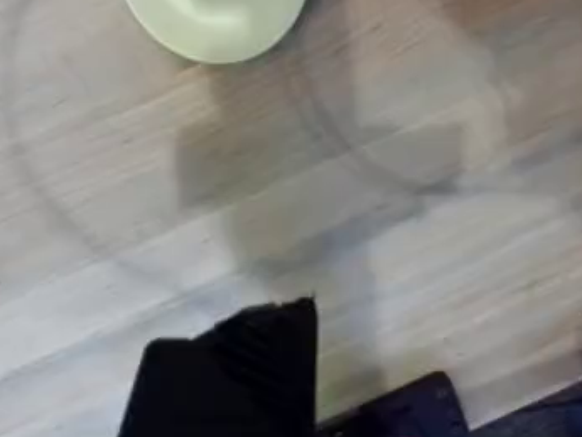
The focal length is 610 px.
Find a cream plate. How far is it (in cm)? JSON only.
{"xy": [213, 2], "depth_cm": 37.8}
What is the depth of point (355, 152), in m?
0.428
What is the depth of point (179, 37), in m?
0.380
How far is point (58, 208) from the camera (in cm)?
41.0
